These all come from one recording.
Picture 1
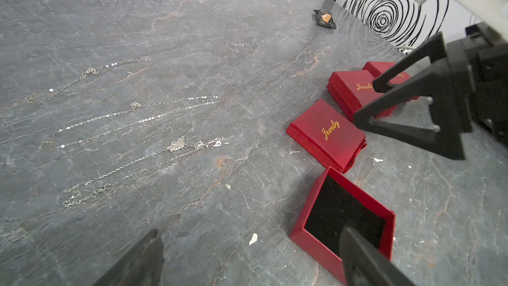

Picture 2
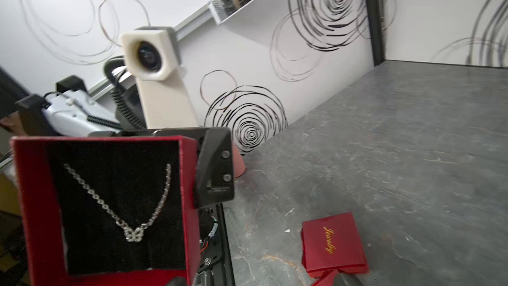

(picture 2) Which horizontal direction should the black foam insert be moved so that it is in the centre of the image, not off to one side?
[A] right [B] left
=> [A]
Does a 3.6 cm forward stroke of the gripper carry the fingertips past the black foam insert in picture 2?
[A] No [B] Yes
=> [B]
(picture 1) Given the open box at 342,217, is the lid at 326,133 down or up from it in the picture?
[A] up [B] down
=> [A]
